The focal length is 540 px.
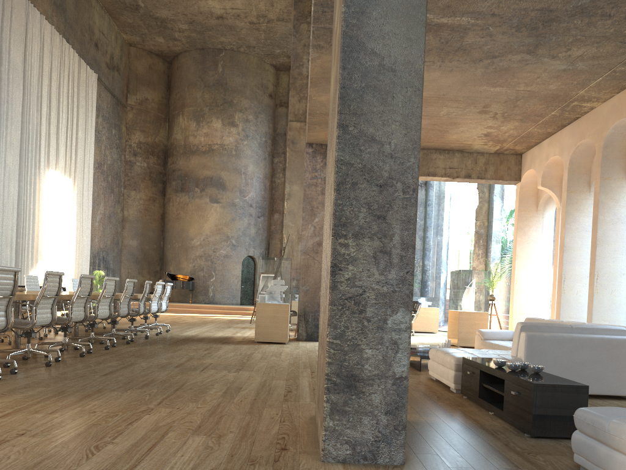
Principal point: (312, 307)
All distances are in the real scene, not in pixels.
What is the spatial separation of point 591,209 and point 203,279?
58.3ft

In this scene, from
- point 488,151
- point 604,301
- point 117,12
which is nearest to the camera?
point 604,301

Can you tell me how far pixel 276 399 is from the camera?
4.49m

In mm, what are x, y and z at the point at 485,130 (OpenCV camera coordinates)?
(2959, -3031, 9205)

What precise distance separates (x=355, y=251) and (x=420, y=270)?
575 inches

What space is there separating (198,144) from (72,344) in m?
18.8

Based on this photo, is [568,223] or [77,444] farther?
[568,223]

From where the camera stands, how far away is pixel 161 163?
989 inches

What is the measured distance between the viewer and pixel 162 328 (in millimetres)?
12060

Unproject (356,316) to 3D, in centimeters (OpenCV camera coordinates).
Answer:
(23, 4, 284)

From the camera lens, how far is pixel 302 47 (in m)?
17.4

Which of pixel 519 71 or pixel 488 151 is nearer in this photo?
pixel 519 71

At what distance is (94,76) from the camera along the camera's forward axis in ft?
64.4

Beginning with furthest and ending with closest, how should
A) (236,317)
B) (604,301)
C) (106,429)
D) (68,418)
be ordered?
(236,317) → (604,301) → (68,418) → (106,429)

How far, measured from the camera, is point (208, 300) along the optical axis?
78.2 feet

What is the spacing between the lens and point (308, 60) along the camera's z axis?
17409 millimetres

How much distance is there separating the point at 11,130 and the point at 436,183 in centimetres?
3874

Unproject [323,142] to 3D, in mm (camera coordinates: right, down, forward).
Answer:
(207, -3181, 10380)

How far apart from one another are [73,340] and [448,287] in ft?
84.2

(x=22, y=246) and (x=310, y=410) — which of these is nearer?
(x=310, y=410)

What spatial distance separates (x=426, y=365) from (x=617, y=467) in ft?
16.3

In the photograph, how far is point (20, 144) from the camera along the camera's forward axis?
14796mm

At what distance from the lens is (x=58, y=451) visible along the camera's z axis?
2831mm
